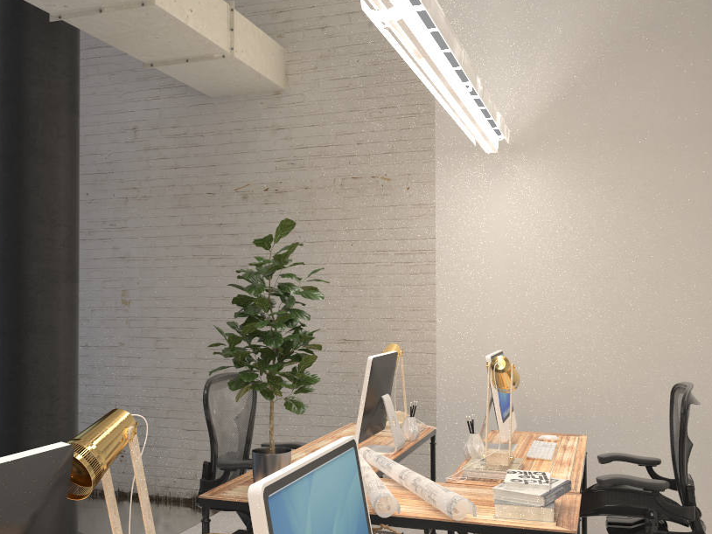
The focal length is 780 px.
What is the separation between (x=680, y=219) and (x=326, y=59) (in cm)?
255

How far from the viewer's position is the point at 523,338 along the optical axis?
4.99 meters

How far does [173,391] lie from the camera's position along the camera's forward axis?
18.8 ft

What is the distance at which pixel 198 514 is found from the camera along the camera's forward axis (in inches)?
211

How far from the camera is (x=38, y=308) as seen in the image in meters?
4.52

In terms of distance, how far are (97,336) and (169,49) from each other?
245 cm

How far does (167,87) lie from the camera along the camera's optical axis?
5861mm

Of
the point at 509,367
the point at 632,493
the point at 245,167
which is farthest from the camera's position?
the point at 245,167

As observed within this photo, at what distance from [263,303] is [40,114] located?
2.47 m

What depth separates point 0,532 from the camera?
1.33 m

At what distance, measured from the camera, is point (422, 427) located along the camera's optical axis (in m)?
4.47

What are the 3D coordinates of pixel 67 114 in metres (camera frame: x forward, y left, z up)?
(4.70, 1.76, 0.93)

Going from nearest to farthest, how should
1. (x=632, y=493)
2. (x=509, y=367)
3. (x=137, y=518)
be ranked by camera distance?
(x=509, y=367)
(x=632, y=493)
(x=137, y=518)

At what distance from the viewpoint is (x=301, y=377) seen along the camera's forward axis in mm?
2999

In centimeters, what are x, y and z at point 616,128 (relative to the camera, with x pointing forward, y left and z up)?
(488, -160, 85)

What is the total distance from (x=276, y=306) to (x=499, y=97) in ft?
6.81

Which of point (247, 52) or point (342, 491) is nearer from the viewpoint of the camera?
point (342, 491)

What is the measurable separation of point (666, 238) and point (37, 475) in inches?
165

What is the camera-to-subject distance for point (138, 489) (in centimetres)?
184

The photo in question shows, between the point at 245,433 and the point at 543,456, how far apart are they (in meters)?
1.61

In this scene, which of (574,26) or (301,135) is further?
(301,135)

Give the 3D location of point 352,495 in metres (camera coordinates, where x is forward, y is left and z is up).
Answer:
(1.54, 0.01, -0.46)

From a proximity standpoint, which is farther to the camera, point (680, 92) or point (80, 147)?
point (80, 147)
